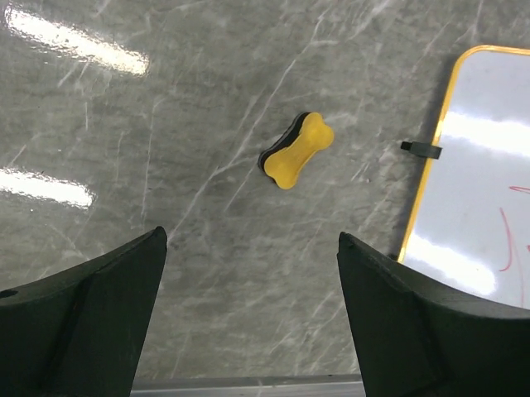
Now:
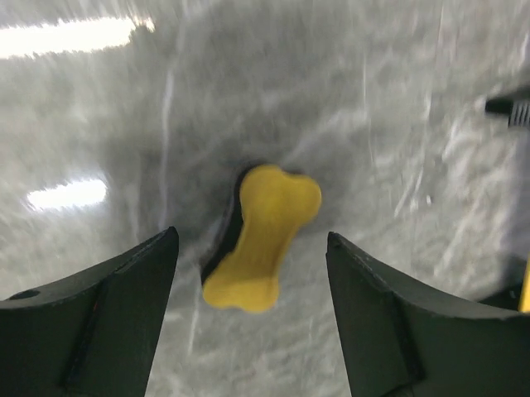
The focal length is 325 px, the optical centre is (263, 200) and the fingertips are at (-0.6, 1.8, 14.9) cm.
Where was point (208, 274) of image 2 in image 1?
[269, 154]
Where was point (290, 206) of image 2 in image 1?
[320, 138]
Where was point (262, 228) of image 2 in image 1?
[305, 142]
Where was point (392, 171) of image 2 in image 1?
[357, 154]
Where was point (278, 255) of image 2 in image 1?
[305, 159]
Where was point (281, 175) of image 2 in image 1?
[322, 121]
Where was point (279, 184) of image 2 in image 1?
[320, 124]
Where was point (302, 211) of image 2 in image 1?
[323, 142]
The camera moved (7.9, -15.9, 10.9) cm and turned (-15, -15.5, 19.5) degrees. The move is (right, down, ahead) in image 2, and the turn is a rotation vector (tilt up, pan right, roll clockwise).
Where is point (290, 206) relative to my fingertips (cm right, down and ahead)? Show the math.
In image 1: (320, 138)
Lens distortion: small
Without the rotation = (320, 138) rotated by (15, 15.5, -19.5) degrees = (382, -2)
Parallax in y = -2 - 206 = -208 px
Pixels from centre = -2 - 200 = -202 px
Depth = (focal length * move down - pixels from centre * move ahead) / parallax = (325 * (-15.9) - (-202) * 10.9) / (-208) = (-5167.5 - (-2201.8)) / (-208) = -2965.7 / (-208) = 14.3 cm
Right of the camera = (x - centre x) * depth / focal length = (290 - 263) * 14.3 / 325 = 1.2 cm
Down from the camera = (y - centre y) * depth / focal length = (206 - 200) * 14.3 / 325 = 0.3 cm
Offset = (right, down, depth) - fingertips = (1.2, 0.3, 14.3) - (-0.6, 1.8, 14.9) = (1.8, -1.5, -0.6) cm
Between the fingers? maybe
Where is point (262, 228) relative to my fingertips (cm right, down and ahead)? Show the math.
In image 1: (305, 142)
Lens distortion: small
Without the rotation = (305, 142) rotated by (15, 15.5, -19.5) degrees = (365, 12)
Parallax in y = 12 - 228 = -216 px
Pixels from centre = 12 - 200 = -188 px
Depth = (focal length * move down - pixels from centre * move ahead) / parallax = (325 * (-15.9) - (-188) * 10.9) / (-216) = (-5167.5 - (-2049.2)) / (-216) = -3118.3 / (-216) = 14.4 cm
Right of the camera = (x - centre x) * depth / focal length = (262 - 263) * 14.4 / 325 = 0.0 cm
Down from the camera = (y - centre y) * depth / focal length = (228 - 200) * 14.4 / 325 = 1.2 cm
Offset = (right, down, depth) - fingertips = (0.0, 1.2, 14.4) - (-0.6, 1.8, 14.9) = (0.6, -0.6, -0.5) cm
Between the fingers? yes
